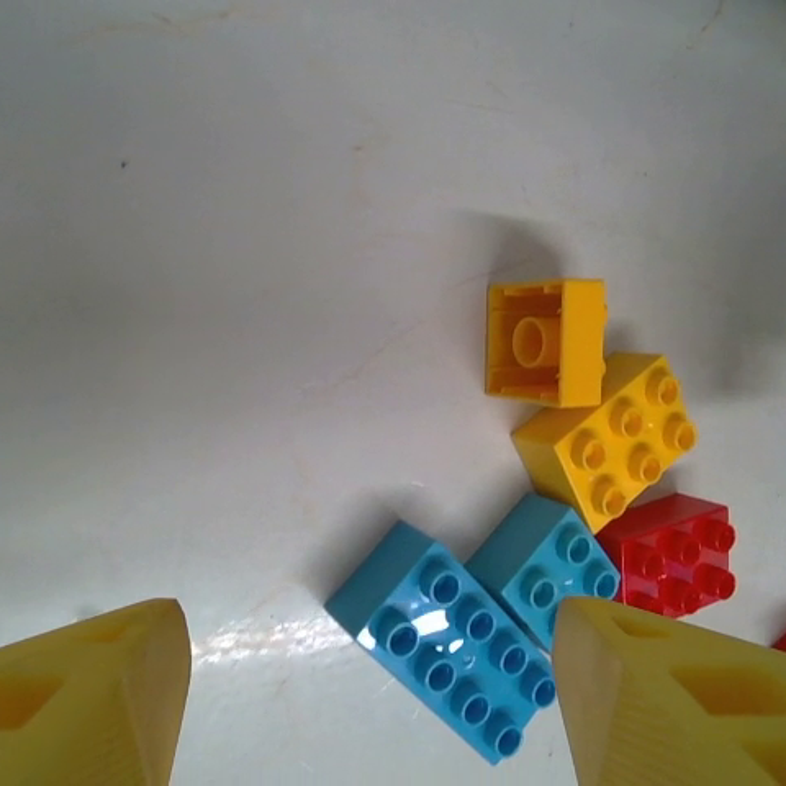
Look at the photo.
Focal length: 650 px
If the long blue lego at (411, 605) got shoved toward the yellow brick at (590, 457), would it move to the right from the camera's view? yes
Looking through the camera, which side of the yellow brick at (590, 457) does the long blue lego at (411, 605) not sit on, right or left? right
